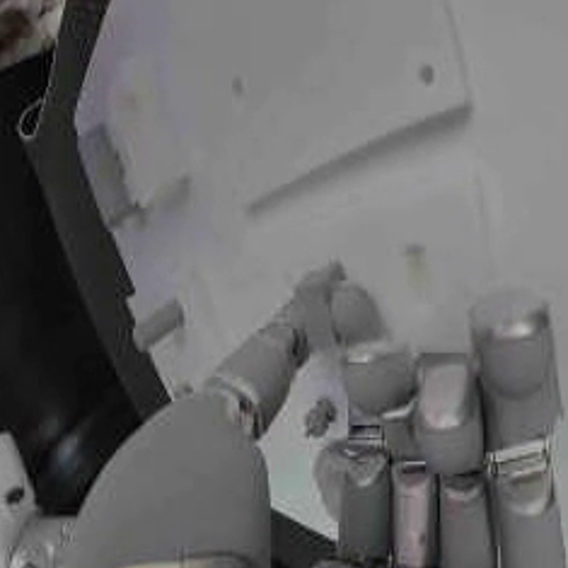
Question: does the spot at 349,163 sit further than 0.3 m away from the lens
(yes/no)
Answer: No.

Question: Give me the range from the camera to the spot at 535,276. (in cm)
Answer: Approximately 8.9 cm.

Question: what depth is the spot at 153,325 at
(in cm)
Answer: Approximately 22.0 cm.

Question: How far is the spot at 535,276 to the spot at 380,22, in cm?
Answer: Approximately 8.3 cm.

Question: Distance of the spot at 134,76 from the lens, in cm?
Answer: Approximately 17.5 cm.

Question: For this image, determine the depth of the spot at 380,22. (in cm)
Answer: Approximately 9.3 cm.

